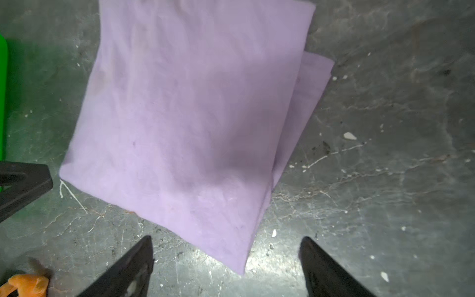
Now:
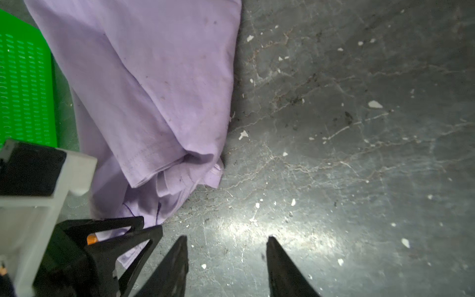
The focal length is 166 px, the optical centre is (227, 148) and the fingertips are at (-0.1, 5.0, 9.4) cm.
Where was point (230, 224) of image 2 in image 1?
[206, 258]
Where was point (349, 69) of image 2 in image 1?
[325, 101]
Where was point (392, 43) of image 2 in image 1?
[361, 81]
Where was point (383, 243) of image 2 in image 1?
[364, 278]
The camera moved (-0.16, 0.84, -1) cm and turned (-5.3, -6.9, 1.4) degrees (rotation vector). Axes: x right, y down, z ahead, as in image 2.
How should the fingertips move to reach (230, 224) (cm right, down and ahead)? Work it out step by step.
Match in image 1: (206, 258)
Lens distortion: small, but non-square pixels can throw off triangulation
Depth ≈ 19.5 cm
Right of the camera ≈ 0.4 cm
Down from the camera ≈ 8.3 cm
From the fingertips = (right, down, depth) - fingertips = (0.4, 8.3, 19.5) - (-0.1, 5.0, 9.4) = (0.5, 3.3, 10.1) cm
Would the fingertips close on that exact spot? no
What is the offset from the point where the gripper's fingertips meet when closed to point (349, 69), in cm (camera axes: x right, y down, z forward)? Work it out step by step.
Match in image 1: (325, 101)
Lens distortion: small
With the camera's turn undone = (325, 101) rotated by (5.3, 6.9, -1.4) degrees = (357, 76)
Disparity in x = 357 - 349 = 8 px, too small to triangulate
Depth ≈ 13.5 cm
Right of the camera ≈ 10.0 cm
Down from the camera ≈ -6.1 cm
From the fingertips = (right, down, depth) - fingertips = (10.0, -6.1, 13.5) - (-0.1, 5.0, 9.4) = (10.1, -11.1, 4.1) cm
Would the fingertips close on that exact spot? no
